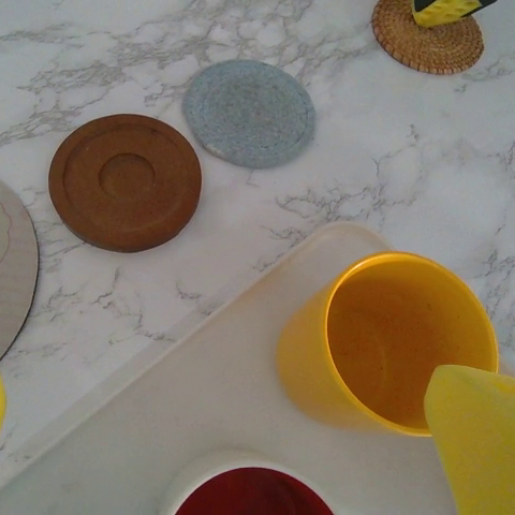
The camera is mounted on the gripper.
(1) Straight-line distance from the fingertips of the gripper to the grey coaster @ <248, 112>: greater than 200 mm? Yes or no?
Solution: Yes.
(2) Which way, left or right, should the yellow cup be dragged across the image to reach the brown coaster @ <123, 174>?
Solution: Left.
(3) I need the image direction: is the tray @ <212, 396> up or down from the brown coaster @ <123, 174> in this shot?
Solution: Down.
